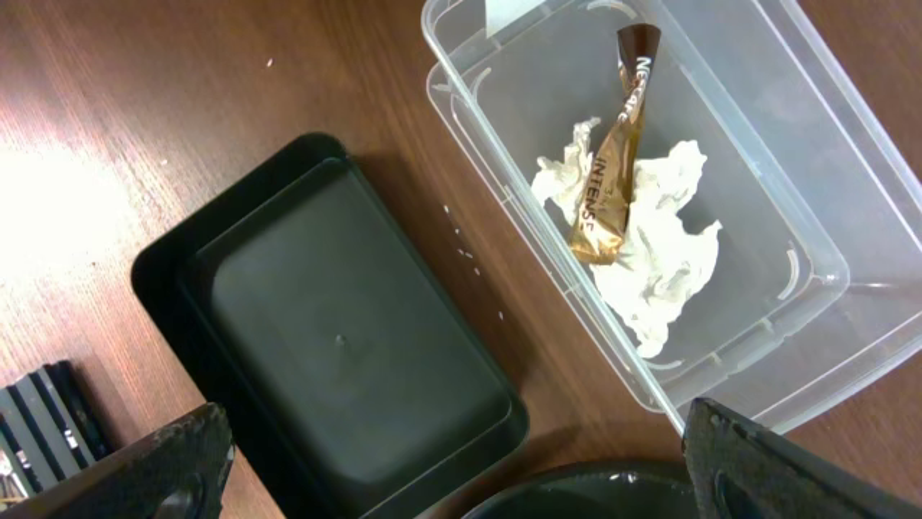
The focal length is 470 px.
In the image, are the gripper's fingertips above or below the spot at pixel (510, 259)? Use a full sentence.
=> The gripper's fingertips appear below the spot at pixel (510, 259) in the image.
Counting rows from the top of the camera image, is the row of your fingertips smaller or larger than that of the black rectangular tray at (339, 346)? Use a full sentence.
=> The row number is larger for the fingertips.
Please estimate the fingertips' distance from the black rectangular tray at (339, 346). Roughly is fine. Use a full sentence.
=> Measured from the fingertips, the black rectangular tray at (339, 346) is 293 mm away.
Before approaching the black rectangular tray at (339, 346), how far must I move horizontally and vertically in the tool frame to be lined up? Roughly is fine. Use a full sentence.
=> To center the black rectangular tray at (339, 346) on the tool axis, the gripper moves 97 mm left and 152 mm down.
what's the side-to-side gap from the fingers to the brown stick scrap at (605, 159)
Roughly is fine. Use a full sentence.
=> I need to move sideways to line up with the brown stick scrap at (605, 159), and the move is 102 mm right.
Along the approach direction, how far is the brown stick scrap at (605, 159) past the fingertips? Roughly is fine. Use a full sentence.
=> The forward offset of the brown stick scrap at (605, 159) from the gripper's fingertips along the approach axis is 260 mm.
